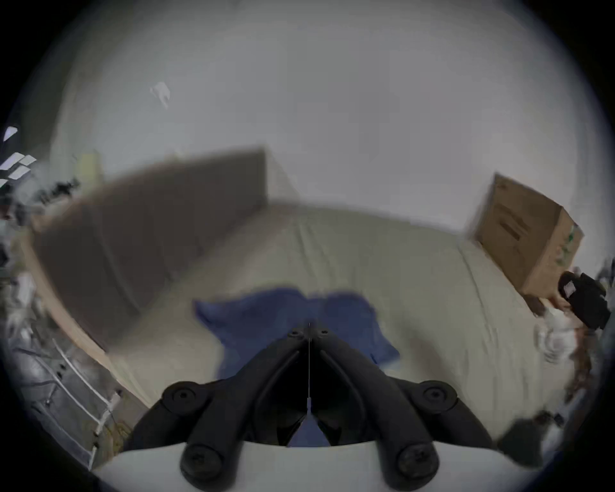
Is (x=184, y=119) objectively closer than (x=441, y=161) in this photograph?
No

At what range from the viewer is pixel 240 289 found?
476 mm

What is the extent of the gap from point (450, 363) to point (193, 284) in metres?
0.728

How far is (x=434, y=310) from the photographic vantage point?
1.421 feet

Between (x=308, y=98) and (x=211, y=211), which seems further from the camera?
(x=308, y=98)

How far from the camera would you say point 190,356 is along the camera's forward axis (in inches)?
11.33

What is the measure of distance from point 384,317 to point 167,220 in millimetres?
673

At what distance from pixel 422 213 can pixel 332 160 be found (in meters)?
0.660

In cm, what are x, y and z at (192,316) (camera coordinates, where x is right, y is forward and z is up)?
(-28.8, 37.8, -17.5)

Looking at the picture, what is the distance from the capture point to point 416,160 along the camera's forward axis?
2.814 feet

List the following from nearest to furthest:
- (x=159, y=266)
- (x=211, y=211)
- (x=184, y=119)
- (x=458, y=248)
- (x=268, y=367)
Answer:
(x=268, y=367) < (x=159, y=266) < (x=211, y=211) < (x=458, y=248) < (x=184, y=119)

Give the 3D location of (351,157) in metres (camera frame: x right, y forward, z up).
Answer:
(0.250, 0.945, 0.510)

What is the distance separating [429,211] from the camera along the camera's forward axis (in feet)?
3.245

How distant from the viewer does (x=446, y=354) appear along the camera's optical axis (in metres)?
0.314

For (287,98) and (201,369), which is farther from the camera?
(287,98)

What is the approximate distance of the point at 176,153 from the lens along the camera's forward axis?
110.3 cm

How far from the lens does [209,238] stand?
653 mm

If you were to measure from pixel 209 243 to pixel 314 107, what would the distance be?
2.952 ft

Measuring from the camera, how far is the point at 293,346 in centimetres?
8.1

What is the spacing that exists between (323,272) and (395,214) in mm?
762

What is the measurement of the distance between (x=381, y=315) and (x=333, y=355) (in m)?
0.415

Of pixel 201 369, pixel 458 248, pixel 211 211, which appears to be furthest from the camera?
pixel 458 248

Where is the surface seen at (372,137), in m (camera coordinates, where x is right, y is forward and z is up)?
(0.357, 0.857, 0.608)
